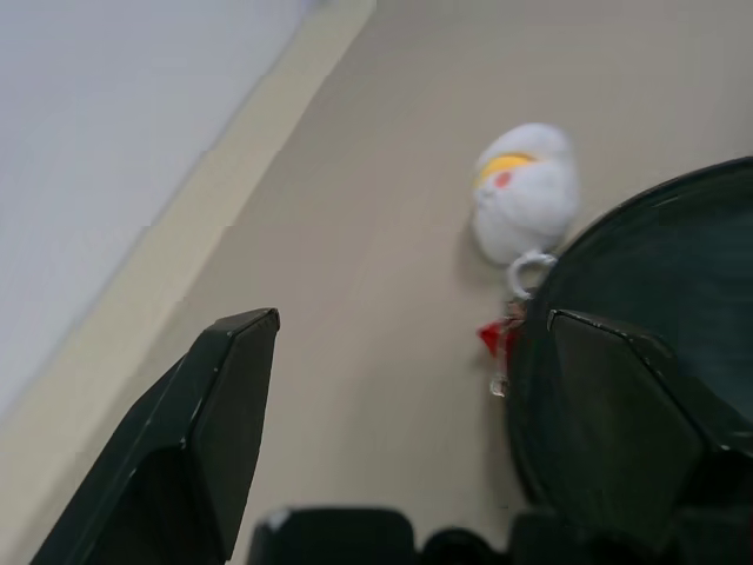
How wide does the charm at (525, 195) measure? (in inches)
2

